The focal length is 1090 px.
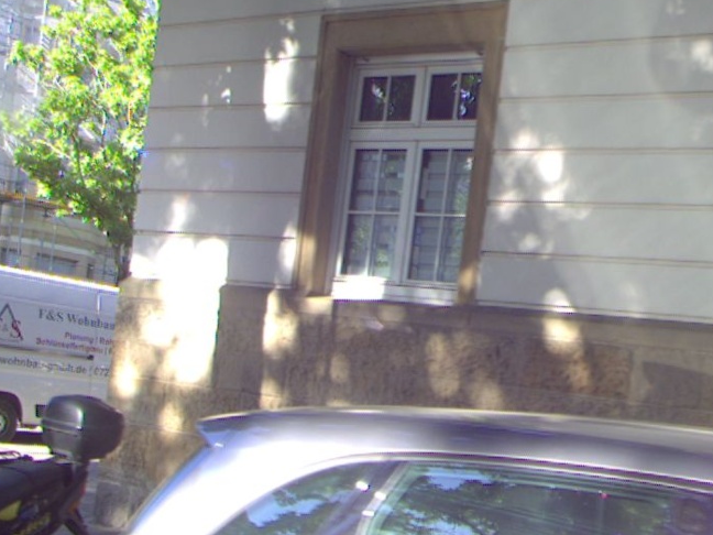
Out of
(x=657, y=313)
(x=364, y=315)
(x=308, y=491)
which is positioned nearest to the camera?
(x=308, y=491)

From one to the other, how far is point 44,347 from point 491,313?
1059 centimetres

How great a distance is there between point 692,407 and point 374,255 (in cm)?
284

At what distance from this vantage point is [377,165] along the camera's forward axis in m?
8.24

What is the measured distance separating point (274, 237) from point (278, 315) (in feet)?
1.99

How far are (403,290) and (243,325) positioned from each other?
1317 mm

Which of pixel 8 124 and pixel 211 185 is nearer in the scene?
pixel 211 185

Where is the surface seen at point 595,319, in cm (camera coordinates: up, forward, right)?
(-31, 666, 149)

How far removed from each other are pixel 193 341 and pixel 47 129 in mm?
21081

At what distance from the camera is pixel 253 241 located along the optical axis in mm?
8509

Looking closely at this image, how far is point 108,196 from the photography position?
25.9m

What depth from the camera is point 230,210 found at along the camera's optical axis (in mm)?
8718

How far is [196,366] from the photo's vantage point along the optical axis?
8636 millimetres

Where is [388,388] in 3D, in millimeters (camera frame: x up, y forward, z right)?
(-800, 7514, 228)

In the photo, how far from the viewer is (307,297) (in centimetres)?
810

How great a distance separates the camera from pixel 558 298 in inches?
271

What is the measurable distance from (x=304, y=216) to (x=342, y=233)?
1.05 feet

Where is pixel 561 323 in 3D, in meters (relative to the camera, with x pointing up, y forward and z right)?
(-0.33, 6.78, 1.29)

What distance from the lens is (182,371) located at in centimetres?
870

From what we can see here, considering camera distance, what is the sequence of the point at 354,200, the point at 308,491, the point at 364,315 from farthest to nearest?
the point at 354,200 > the point at 364,315 > the point at 308,491

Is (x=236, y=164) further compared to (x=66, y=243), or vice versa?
(x=66, y=243)

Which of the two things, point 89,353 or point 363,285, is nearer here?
point 363,285

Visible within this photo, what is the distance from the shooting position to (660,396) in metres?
6.29
